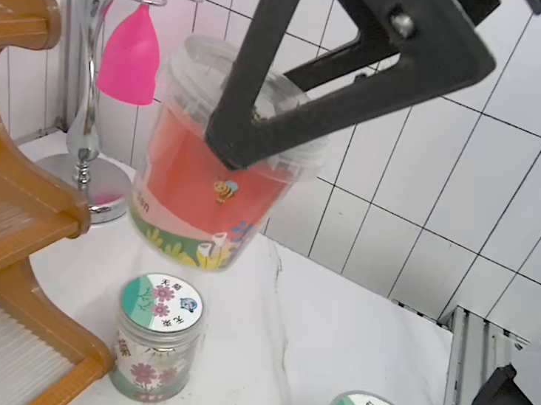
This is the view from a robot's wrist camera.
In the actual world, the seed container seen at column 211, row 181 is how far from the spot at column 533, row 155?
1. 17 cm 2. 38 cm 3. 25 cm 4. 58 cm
4
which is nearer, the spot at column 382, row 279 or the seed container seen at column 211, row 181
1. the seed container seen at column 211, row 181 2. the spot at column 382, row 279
1
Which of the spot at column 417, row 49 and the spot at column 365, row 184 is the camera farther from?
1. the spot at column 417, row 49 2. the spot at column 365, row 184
2
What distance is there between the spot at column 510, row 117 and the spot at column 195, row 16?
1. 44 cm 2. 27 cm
1
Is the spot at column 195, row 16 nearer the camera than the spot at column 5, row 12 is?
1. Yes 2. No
2
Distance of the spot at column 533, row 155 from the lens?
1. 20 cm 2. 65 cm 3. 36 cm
2
